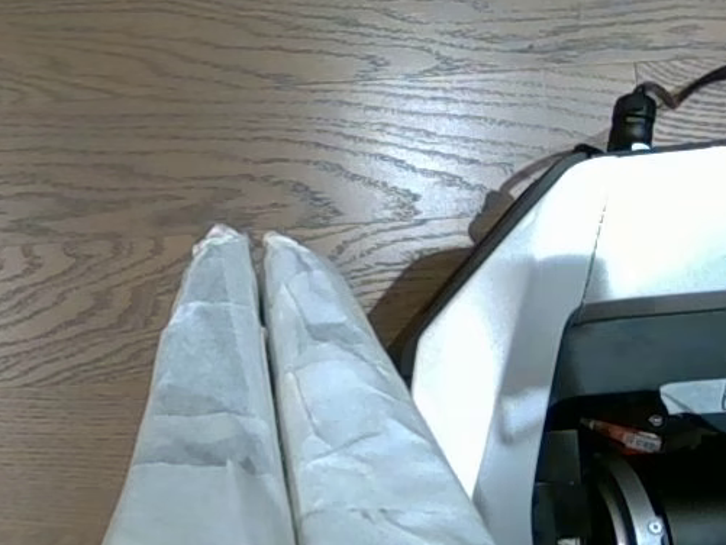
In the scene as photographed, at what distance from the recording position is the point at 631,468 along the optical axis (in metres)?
0.670

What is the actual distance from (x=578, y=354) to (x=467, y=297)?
0.074 m

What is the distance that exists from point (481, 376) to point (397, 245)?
0.868 feet

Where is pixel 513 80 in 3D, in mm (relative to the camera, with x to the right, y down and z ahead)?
(125, -166, 869)

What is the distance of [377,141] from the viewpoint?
0.850 meters

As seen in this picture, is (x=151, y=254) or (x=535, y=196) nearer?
(x=535, y=196)

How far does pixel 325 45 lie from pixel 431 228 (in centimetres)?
18.6

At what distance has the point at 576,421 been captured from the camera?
2.080ft

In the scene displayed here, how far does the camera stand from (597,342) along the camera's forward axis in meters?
0.609

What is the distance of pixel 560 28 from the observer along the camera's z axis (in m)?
0.877

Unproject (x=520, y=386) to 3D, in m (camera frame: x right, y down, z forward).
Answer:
(0.092, 0.070, 0.599)

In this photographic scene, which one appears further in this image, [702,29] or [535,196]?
[702,29]

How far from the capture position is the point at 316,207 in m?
0.839

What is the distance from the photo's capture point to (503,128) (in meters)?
0.865

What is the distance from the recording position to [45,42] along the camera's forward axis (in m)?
0.818

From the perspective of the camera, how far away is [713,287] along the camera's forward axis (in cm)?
61.7

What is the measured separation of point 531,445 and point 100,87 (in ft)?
1.593

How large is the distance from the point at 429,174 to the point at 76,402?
1.211 ft

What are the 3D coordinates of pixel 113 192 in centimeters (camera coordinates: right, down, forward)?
(-22.1, -7.2, 81.6)

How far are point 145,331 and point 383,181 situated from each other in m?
0.246

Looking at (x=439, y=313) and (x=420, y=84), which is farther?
(x=420, y=84)
